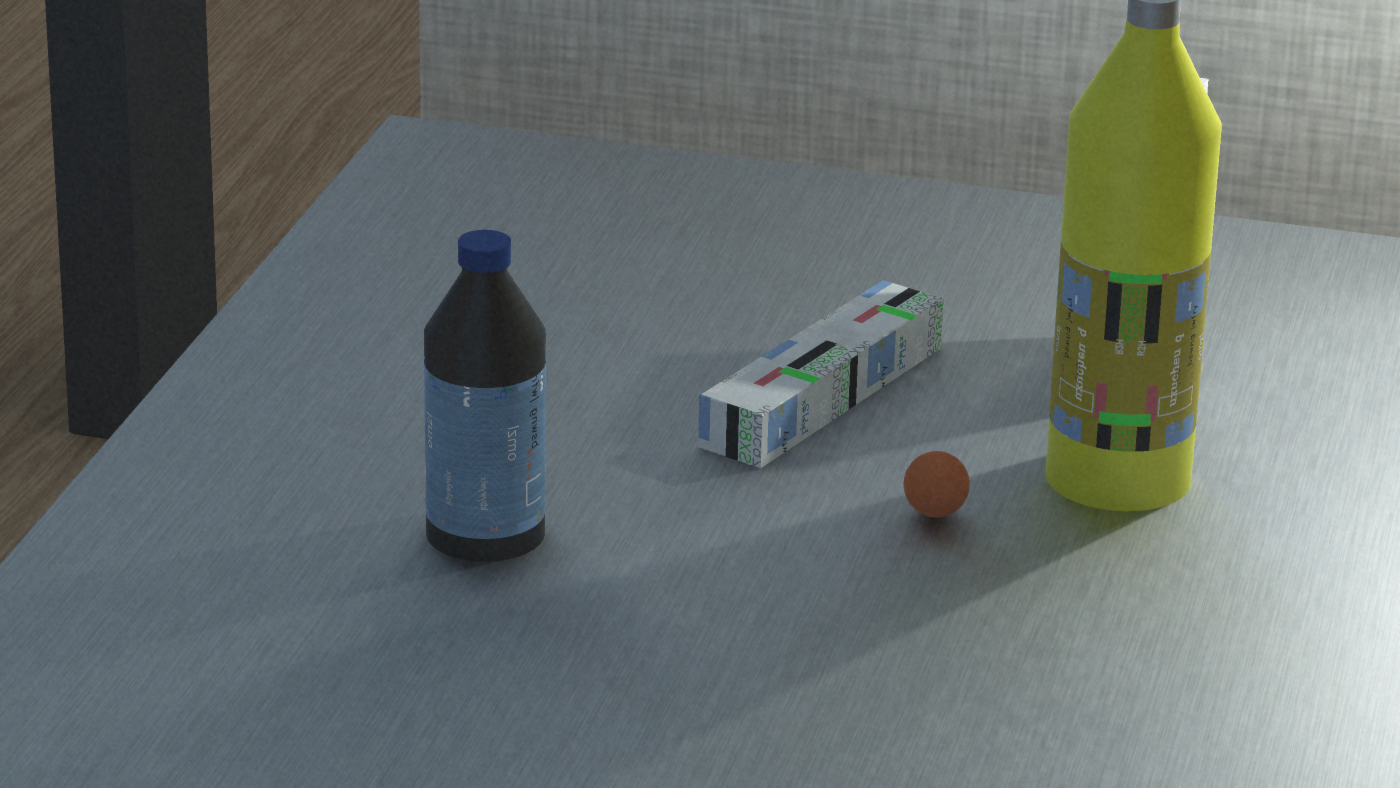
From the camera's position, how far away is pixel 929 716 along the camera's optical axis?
2165 mm

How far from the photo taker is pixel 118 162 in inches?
158.71

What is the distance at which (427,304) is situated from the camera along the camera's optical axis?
261.6 cm

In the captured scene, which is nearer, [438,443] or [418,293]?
[438,443]

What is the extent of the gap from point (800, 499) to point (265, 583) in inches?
12.91

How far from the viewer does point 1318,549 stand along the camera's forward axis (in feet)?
7.686

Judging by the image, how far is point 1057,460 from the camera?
7.849 ft

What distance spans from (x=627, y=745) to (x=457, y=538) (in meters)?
0.226

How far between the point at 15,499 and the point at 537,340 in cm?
189.6

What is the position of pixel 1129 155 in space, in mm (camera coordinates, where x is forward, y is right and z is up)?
(2279, 245, 136)

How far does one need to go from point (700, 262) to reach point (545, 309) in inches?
5.03

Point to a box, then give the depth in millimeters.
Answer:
[819, 373], 2454 millimeters

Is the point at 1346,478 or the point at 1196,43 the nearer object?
the point at 1346,478

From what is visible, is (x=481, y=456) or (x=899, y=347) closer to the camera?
(x=481, y=456)

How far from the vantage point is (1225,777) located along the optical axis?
6.941 ft

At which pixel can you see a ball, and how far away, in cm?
(936, 484), 234.4 cm

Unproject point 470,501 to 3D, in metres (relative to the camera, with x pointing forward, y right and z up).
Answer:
(2.291, -0.131, -0.062)

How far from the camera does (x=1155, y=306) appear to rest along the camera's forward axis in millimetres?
2320

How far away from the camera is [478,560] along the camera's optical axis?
2308 millimetres
